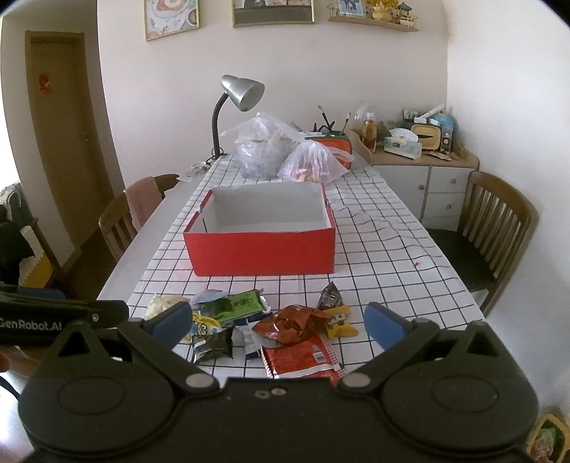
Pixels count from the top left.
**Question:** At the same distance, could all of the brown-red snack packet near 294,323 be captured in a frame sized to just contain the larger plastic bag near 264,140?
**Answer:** Yes

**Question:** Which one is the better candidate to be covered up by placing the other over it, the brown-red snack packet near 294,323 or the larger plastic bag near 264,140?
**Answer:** The brown-red snack packet

